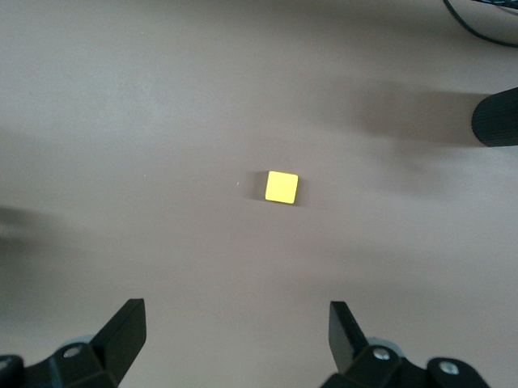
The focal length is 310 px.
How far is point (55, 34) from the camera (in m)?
0.560
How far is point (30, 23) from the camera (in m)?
0.558
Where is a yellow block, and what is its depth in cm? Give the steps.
Pixel: (281, 186)
Endpoints: (267, 185), (295, 189)
Apparent size = √((295 − 267)² + (189 − 185)²) = 28 px
Real size ≈ 4.8 cm
Depth = focal length × real size / apparent size = 310 × 4.8 / 28 = 53.1 cm
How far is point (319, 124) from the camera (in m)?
0.576
